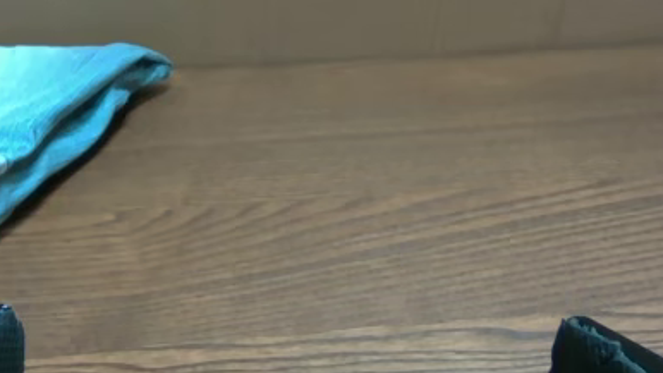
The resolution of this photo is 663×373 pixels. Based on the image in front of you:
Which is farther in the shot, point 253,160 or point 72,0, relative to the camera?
point 72,0

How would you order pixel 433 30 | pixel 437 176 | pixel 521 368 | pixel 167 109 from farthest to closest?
pixel 433 30 > pixel 167 109 > pixel 437 176 > pixel 521 368

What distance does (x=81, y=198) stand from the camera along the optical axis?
0.41 metres

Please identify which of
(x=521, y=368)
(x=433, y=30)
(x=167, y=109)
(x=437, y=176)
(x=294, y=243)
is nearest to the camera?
(x=521, y=368)

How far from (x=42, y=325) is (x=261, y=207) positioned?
0.527 feet

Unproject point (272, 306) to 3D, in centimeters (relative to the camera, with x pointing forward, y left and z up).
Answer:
(32.8, 3.5, -6.9)

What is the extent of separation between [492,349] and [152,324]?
0.19 m

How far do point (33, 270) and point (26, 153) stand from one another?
0.261ft

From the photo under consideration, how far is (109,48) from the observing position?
0.49 metres

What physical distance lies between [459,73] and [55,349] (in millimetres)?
466

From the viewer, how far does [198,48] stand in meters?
0.59

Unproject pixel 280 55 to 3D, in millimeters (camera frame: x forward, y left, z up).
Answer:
(611, 57, 146)

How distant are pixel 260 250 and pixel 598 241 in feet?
0.73

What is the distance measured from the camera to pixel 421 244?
37.5 centimetres

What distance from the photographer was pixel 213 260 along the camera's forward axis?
0.36 m

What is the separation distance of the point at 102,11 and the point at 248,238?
33.1cm

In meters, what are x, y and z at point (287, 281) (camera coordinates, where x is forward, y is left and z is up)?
(0.345, 0.027, -0.057)

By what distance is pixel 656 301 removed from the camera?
342 millimetres

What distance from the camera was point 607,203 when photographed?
0.42 m

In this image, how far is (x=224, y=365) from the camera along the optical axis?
295 millimetres

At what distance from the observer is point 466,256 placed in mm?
368

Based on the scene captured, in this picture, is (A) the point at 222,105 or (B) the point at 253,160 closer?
(B) the point at 253,160
